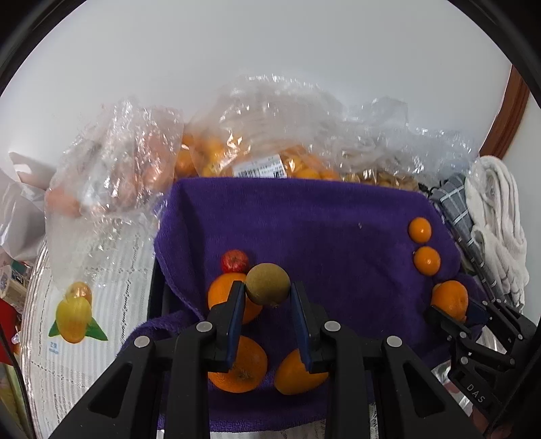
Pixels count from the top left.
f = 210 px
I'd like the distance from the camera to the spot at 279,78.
19.9 centimeters

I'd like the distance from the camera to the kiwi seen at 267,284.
11.5 centimeters

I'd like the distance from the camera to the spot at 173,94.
21.5 centimeters

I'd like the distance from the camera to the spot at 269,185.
20.5 centimeters

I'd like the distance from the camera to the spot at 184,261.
15.4 centimeters

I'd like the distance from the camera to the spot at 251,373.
10.4 centimeters

